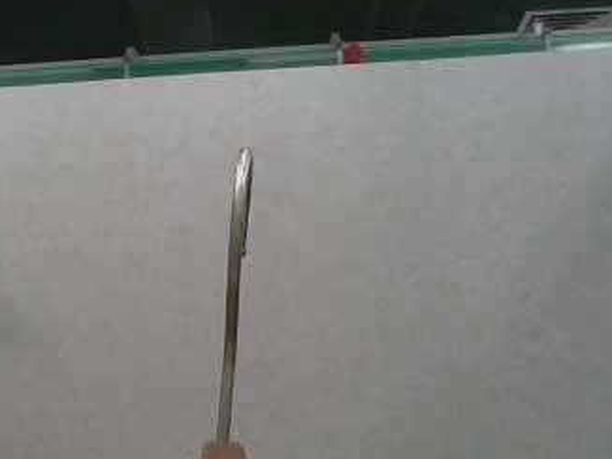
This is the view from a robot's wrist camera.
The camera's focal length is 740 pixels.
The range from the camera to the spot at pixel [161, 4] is 13 ft.
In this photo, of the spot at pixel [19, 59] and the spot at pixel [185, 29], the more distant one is the spot at pixel [19, 59].
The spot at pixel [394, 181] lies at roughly 6 ft from the camera.
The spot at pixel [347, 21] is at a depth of 17 ft.
